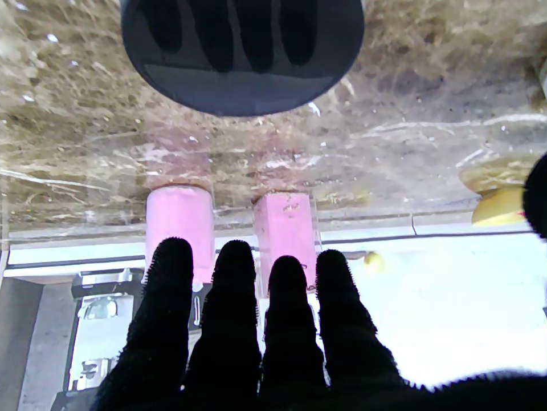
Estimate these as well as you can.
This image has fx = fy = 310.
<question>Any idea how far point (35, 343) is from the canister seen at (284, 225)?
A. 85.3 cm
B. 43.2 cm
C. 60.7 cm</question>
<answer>B</answer>
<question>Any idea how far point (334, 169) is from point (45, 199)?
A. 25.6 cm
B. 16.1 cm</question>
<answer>A</answer>
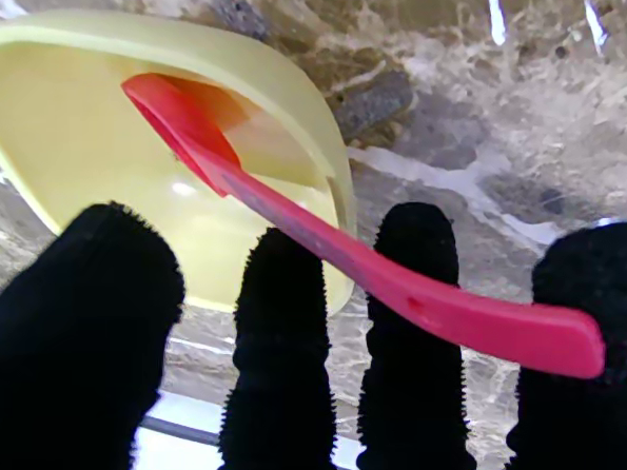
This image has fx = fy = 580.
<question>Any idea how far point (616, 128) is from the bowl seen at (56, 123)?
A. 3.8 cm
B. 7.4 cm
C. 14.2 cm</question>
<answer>C</answer>
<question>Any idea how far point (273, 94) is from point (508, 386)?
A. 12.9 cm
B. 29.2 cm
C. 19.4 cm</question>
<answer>C</answer>
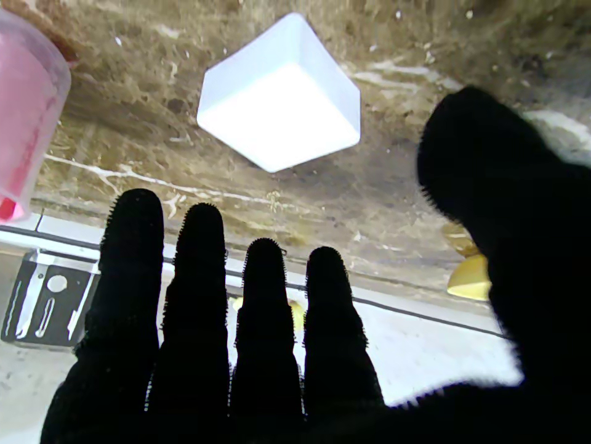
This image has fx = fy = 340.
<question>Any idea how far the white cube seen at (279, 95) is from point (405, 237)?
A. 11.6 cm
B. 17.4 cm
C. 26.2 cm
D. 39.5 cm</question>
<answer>C</answer>
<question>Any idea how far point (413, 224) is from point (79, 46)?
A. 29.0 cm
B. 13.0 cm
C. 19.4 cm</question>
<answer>A</answer>
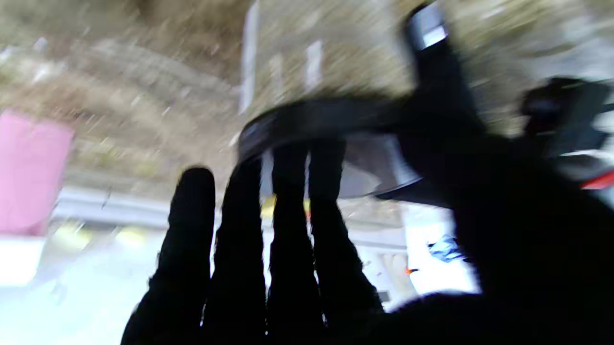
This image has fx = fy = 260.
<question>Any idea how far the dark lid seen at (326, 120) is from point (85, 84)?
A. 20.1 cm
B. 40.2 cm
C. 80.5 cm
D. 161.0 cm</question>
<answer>A</answer>
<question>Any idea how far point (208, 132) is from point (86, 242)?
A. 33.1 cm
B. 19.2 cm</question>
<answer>A</answer>
